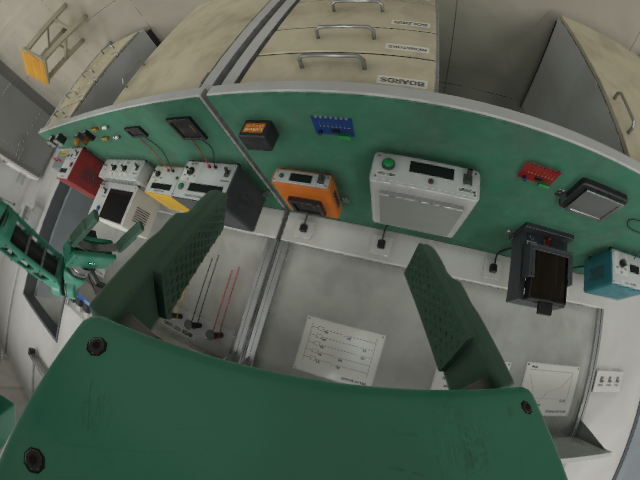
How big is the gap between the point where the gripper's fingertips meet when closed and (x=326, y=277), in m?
0.94

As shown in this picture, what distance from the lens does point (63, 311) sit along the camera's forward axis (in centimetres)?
138.7

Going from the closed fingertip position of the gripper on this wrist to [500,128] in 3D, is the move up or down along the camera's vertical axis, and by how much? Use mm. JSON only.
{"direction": "up", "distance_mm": 197}

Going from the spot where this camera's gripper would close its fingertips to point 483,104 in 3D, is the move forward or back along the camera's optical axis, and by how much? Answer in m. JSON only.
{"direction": "forward", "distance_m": 0.245}

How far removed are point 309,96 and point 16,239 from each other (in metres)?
0.62

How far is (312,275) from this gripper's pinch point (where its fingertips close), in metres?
0.95

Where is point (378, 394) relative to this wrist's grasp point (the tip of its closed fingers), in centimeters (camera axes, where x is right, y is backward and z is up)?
(1.0, 10.0, -3.1)

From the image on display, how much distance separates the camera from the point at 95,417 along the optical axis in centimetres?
2.6

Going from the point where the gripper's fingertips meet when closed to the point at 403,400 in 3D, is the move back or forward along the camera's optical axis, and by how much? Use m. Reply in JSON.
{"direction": "back", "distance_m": 0.101}

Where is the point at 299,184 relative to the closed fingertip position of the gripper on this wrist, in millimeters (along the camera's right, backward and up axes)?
(-58, -616, 152)

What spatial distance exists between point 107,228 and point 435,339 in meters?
1.98

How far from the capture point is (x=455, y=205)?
1.790ft

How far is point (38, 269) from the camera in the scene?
13.18 inches

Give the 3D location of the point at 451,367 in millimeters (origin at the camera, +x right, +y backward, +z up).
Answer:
(52, -94, -51)

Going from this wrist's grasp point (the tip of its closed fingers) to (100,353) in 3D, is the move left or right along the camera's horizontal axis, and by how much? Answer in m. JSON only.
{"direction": "left", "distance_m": 0.039}

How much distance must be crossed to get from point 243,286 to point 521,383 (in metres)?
1.21

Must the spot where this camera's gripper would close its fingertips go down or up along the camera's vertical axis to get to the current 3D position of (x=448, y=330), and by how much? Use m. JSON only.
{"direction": "down", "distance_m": 0.038}

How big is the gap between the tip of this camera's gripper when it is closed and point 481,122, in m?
0.44

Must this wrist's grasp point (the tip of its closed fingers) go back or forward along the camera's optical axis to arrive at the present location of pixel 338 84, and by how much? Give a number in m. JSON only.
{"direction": "forward", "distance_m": 0.318}

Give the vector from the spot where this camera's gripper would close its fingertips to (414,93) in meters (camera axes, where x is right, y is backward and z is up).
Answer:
(0.165, -0.278, 0.256)
